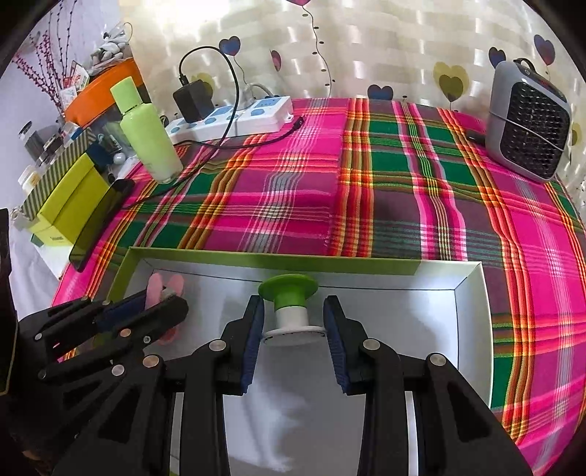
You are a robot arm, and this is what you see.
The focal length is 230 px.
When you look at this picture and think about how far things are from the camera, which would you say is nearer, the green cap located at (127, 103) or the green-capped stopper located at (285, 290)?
green-capped stopper
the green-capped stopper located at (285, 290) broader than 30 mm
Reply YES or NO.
NO
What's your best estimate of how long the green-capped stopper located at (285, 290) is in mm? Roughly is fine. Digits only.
31
